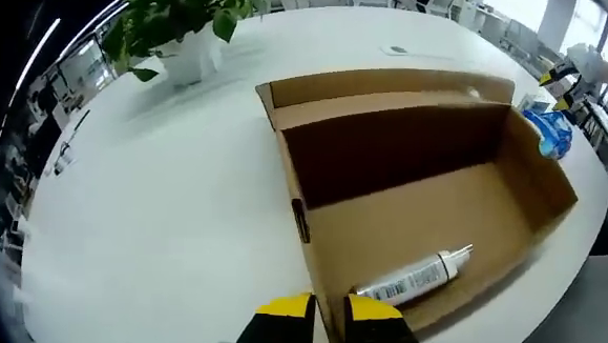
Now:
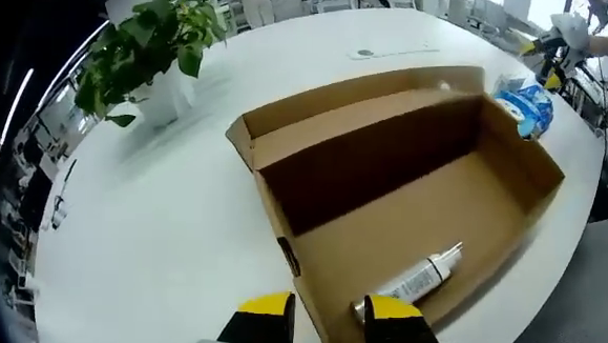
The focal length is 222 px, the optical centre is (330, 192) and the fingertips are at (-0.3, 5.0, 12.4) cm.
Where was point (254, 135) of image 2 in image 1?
[277, 104]
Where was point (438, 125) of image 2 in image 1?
[463, 127]
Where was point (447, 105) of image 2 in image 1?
[474, 110]
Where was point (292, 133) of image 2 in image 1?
[318, 107]
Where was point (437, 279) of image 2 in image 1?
[444, 276]
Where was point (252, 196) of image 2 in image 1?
[269, 163]
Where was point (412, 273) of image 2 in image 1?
[421, 265]
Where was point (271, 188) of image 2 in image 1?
[291, 153]
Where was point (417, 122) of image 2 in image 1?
[443, 120]
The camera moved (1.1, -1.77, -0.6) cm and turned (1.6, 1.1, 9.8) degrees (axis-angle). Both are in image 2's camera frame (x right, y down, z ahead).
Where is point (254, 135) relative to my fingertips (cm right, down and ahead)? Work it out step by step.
Same point in image 1: (277, 104)
Lens distortion: too large to triangulate
Depth by eye: about 29.6 cm
Right of the camera: about -10.9 cm
Down from the camera: about -8.2 cm
From the fingertips = (right, down, depth) - fingertips = (-10.9, -8.2, 29.6) - (-0.3, 5.0, 12.4) = (-10.6, -13.2, 17.2) cm
Would the fingertips close on that exact spot? no
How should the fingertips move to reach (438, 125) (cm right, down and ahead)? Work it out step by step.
Same point in image 1: (463, 127)
Lens distortion: too large to triangulate
Depth by eye: about 22.7 cm
Right of the camera: about 12.5 cm
Down from the camera: about -7.8 cm
From the fingertips = (right, down, depth) - fingertips = (12.5, -7.8, 22.7) - (-0.3, 5.0, 12.4) = (12.8, -12.8, 10.3) cm
Would the fingertips close on that exact spot? no
